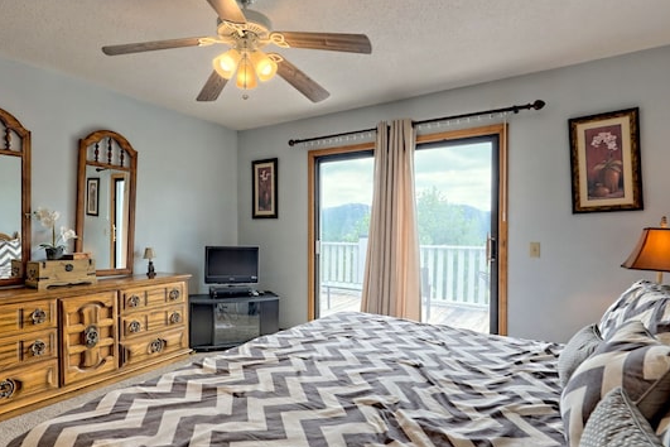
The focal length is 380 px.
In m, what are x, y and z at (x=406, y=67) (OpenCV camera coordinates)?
(0.54, -1.17, 2.96)

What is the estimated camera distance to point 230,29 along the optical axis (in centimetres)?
185

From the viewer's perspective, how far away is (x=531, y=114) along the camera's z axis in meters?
3.08

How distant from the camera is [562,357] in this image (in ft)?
4.86

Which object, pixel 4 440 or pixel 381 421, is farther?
pixel 4 440

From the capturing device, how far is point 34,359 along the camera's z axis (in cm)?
244

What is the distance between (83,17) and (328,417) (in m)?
2.51

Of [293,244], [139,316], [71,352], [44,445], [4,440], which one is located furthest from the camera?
[293,244]

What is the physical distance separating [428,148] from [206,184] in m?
2.47

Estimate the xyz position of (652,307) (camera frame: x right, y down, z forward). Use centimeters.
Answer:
(115, 31, 142)

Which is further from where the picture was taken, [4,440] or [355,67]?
[355,67]

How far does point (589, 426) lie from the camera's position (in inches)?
35.1

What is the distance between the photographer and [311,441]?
1047 millimetres

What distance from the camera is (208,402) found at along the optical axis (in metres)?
1.24

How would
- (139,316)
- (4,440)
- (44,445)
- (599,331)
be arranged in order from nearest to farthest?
(44,445), (599,331), (4,440), (139,316)

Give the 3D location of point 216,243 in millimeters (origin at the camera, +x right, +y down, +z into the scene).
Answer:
(-1422, 239, 4468)

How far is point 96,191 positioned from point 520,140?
361 centimetres

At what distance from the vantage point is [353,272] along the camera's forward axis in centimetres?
442

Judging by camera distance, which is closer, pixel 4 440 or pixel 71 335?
pixel 4 440

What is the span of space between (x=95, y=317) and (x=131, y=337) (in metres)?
0.37

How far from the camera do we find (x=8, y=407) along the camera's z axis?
2283 millimetres

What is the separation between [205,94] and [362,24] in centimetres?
106

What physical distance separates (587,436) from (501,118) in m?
2.80
